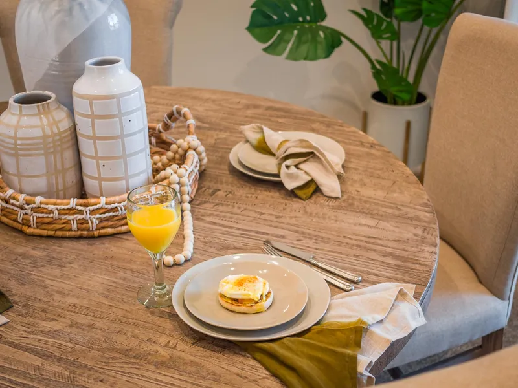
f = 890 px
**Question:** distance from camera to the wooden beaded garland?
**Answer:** About 1.8 m.

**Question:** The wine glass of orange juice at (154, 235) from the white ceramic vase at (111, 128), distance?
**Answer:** About 0.3 m.

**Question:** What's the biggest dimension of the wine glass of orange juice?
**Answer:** About 0.2 m.

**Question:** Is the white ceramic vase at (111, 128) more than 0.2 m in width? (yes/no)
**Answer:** No.

